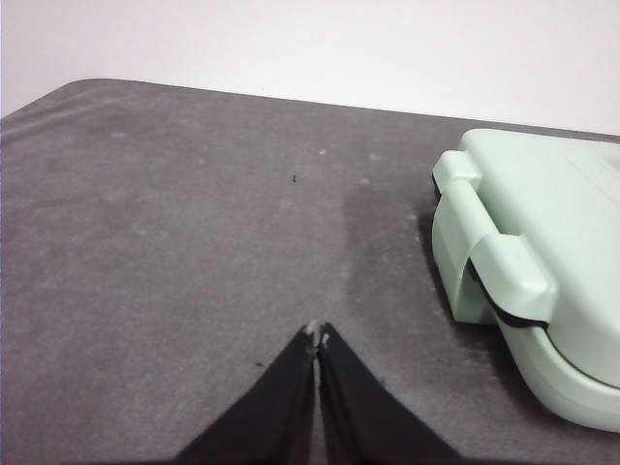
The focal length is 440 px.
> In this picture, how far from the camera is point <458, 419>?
9 inches.
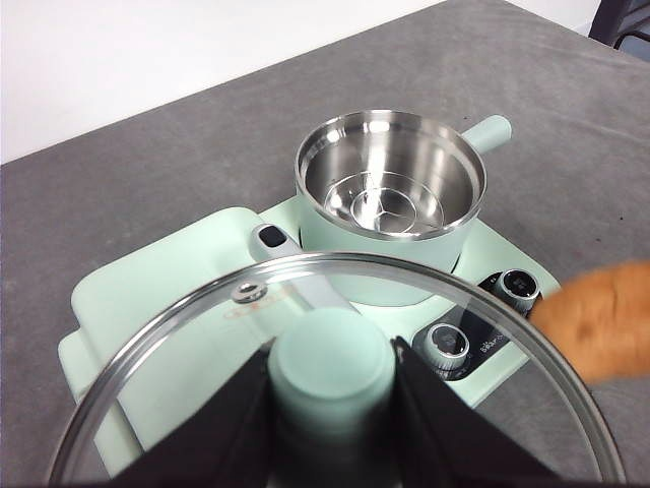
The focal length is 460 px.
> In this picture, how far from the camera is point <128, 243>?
20 inches.
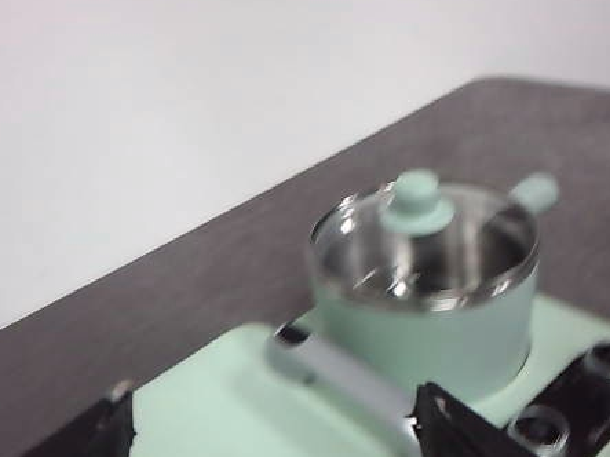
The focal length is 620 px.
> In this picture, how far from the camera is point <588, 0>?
52 inches.
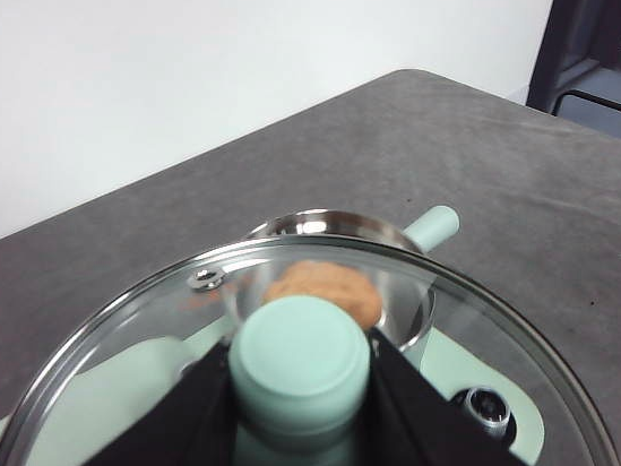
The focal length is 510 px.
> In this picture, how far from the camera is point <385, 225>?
16 inches.
